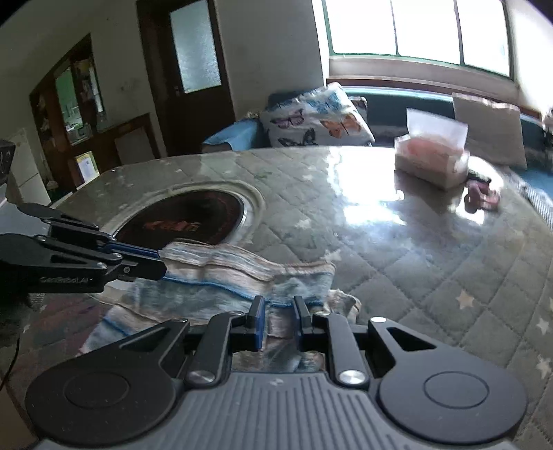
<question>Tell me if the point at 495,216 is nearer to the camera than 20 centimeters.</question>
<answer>No</answer>
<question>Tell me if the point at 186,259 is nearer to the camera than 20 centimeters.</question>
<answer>No</answer>
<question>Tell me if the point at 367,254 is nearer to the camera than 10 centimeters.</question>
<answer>No</answer>
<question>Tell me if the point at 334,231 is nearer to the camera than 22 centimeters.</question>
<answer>No</answer>
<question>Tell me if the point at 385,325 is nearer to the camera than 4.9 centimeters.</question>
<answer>No</answer>
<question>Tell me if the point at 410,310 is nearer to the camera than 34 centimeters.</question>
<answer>Yes</answer>
